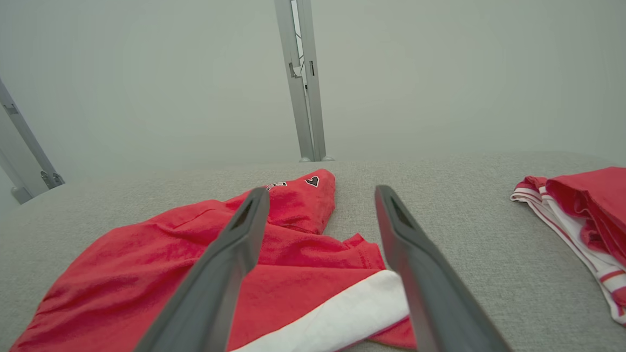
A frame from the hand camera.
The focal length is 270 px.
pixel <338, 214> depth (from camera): 31.5 centimetres
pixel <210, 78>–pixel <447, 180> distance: 63.5 centimetres
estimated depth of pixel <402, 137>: 71.2 centimetres
